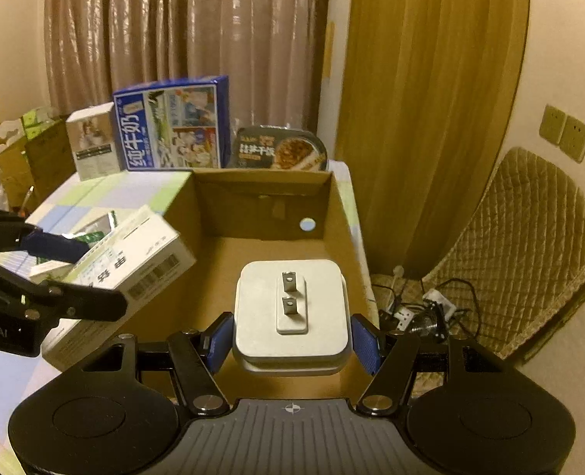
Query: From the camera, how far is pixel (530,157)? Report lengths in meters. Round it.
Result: 0.50m
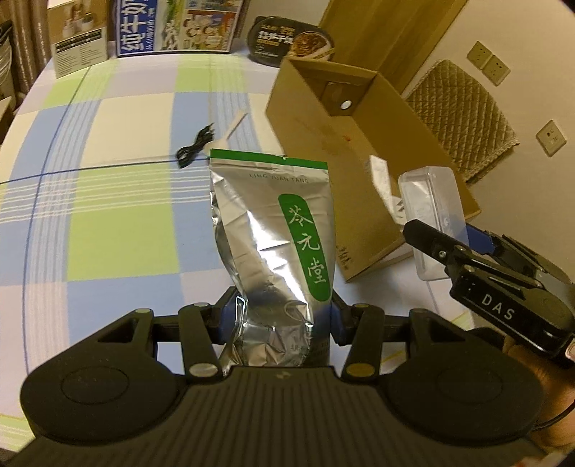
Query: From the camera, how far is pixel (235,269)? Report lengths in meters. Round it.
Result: 0.12m
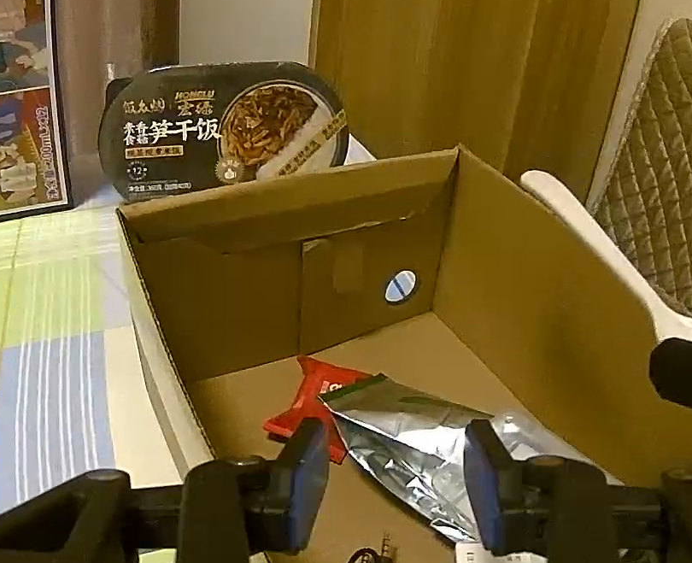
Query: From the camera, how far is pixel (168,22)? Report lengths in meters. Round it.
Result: 1.30m
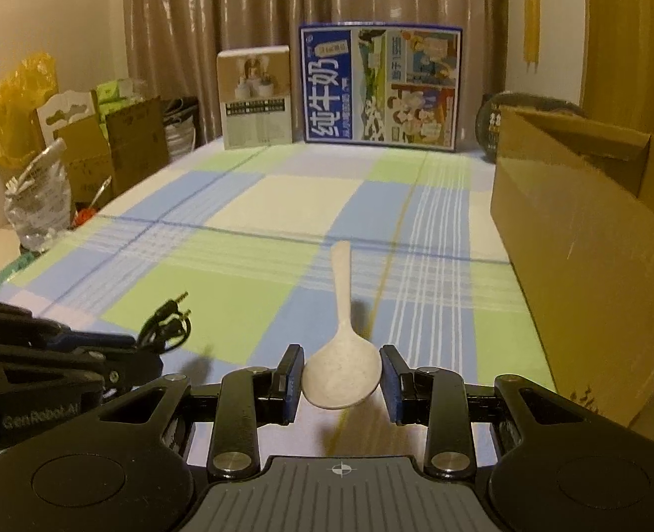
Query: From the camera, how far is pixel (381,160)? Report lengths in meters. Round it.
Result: 0.58m
